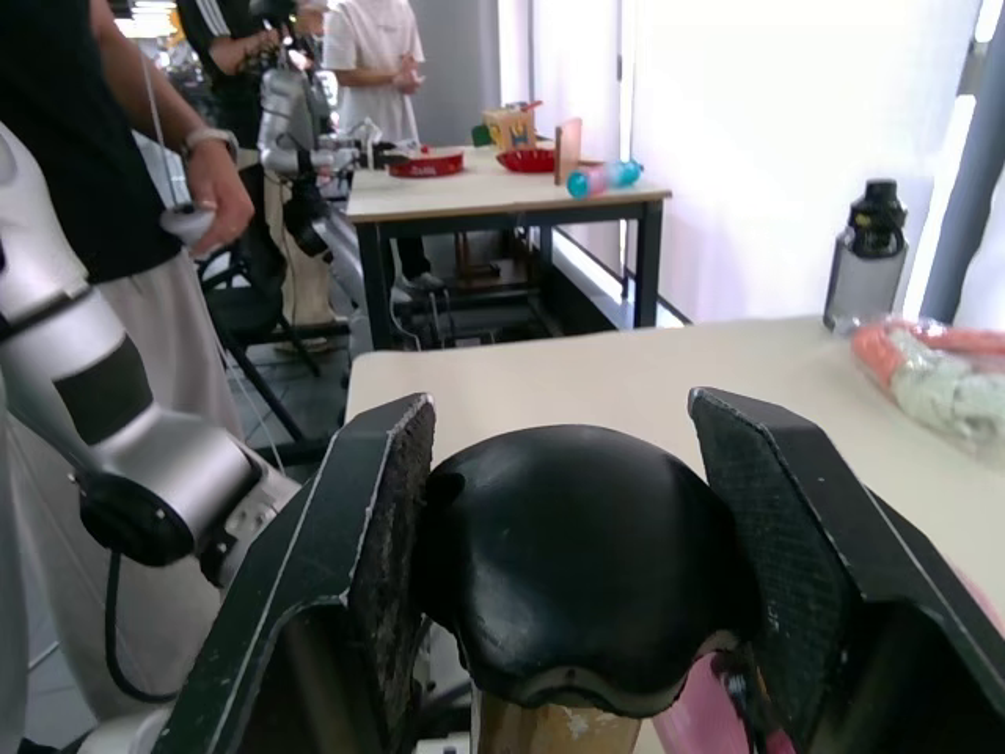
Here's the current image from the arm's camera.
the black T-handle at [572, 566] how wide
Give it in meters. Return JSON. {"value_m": 0.043}
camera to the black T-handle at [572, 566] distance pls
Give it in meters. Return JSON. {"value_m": 0.070}
